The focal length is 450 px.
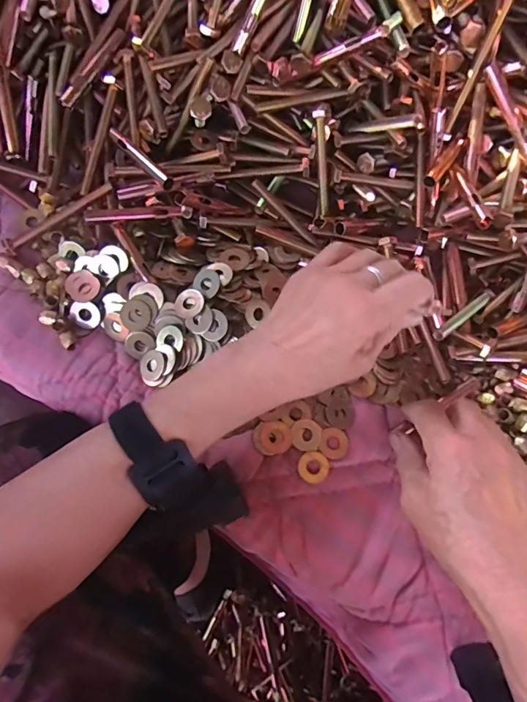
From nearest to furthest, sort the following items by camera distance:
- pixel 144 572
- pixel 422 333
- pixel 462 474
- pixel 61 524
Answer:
pixel 61 524 → pixel 462 474 → pixel 144 572 → pixel 422 333

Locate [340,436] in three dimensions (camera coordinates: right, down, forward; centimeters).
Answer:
(6.2, 6.9, 35.9)

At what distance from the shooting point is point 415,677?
32.5 centimetres

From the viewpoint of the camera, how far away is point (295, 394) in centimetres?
28.6

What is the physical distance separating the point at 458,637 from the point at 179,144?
45.7cm

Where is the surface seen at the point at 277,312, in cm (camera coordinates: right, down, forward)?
(0.9, -2.6, 30.1)

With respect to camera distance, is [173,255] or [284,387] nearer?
[284,387]

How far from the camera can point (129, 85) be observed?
393 millimetres

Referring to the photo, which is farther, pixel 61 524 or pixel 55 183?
pixel 55 183

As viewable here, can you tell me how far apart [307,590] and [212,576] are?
0.291 m

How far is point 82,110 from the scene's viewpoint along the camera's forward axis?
40.5 centimetres

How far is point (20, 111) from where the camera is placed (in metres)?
0.399

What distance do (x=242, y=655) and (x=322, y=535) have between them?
1.409ft

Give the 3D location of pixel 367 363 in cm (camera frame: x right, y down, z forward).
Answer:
(6.9, 0.8, 29.8)

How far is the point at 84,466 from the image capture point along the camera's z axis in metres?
0.254

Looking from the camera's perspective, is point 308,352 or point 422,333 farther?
point 422,333

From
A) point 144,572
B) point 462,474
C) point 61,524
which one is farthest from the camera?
point 144,572

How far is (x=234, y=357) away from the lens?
28.7 centimetres

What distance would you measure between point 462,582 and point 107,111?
444 millimetres

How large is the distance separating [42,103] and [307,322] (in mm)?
328

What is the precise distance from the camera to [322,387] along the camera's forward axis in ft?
0.955

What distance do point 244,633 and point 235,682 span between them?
5.9 cm

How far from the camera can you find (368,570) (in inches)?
12.64
